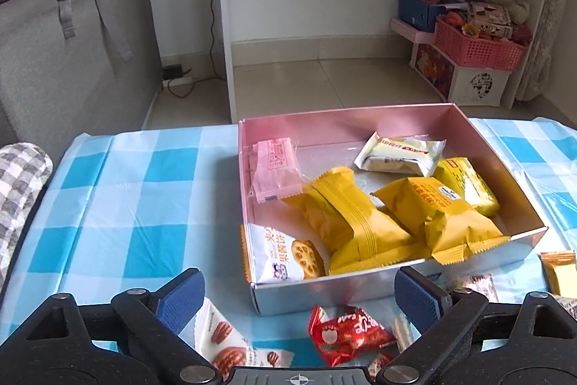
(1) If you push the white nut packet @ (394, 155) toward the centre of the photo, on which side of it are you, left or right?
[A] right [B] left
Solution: A
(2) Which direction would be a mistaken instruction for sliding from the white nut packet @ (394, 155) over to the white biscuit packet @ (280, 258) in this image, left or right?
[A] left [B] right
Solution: B
